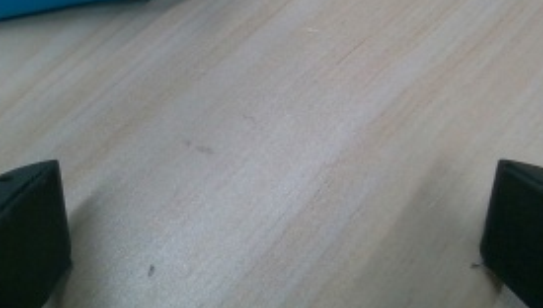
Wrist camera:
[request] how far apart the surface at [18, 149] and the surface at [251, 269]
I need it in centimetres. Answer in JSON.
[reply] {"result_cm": 7}
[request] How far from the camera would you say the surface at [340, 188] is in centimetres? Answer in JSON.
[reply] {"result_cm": 11}
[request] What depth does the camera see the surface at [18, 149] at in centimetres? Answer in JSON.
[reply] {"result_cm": 10}
